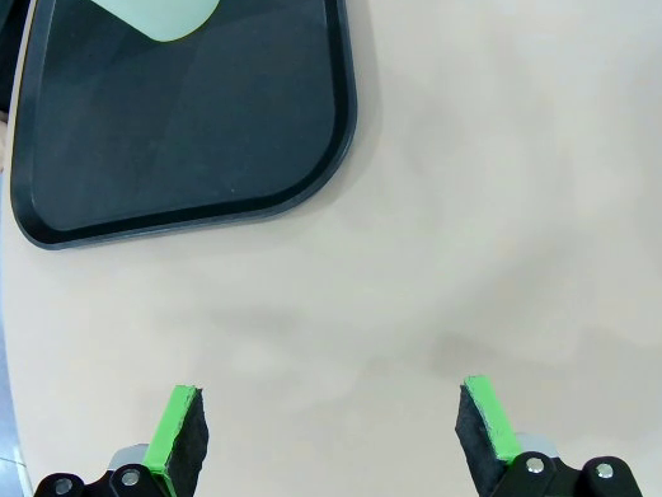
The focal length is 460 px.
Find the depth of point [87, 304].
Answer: 28.2 cm
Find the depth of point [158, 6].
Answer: 23.9 cm
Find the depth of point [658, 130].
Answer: 21.0 cm
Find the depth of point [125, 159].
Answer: 28.0 cm
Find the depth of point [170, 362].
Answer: 26.5 cm
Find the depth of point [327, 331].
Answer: 24.5 cm
